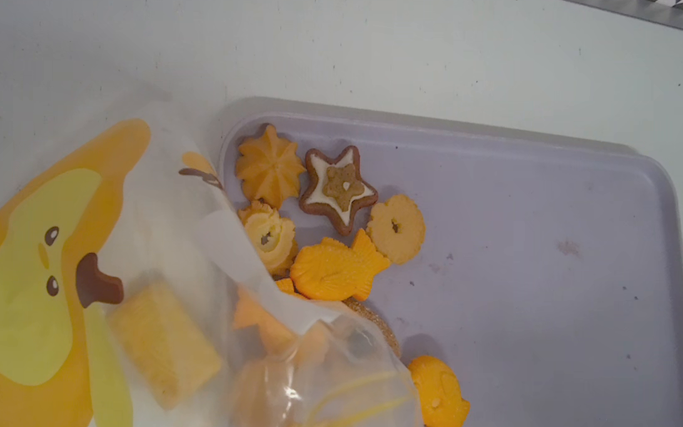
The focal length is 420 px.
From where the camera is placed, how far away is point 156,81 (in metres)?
0.247

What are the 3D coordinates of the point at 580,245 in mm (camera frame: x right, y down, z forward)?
(189, 26, 371)

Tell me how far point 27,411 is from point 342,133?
9.13 inches

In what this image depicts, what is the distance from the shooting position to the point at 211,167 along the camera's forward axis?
233 mm

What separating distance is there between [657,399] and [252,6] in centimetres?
42.8

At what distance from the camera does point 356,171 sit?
27.7 centimetres

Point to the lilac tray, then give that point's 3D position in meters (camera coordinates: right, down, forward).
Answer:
[564,315], at (0.169, 0.076, 0.347)

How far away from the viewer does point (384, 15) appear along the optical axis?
0.337m

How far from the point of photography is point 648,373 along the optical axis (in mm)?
375

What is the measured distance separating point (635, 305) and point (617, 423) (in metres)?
0.094

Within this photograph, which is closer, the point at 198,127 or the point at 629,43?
the point at 198,127

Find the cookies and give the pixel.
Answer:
(339, 265)

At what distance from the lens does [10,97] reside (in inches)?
8.23

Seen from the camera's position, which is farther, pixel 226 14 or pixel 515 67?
pixel 515 67

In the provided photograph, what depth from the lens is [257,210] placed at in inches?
9.52

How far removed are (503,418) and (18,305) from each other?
0.306 metres

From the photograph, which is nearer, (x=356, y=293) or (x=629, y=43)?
(x=356, y=293)

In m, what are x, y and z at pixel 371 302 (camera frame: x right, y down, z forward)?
(0.019, 0.055, 0.274)

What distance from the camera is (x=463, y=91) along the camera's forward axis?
35.2 centimetres
